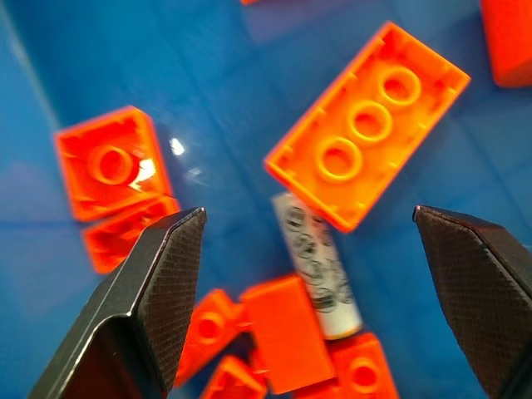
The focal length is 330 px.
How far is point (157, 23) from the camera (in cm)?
13.2
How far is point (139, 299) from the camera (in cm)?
6.1
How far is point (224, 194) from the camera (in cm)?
12.3
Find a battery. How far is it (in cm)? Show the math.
Pixel: (315, 264)
Edges: (290, 193), (345, 336)
Apparent span = √((345 − 290)² + (336 − 193)²) = 153 px
Actual span ≈ 5.2 cm
Distance = focal length × actual span / apparent span = 330 × 5.2 / 153 = 11.2 cm
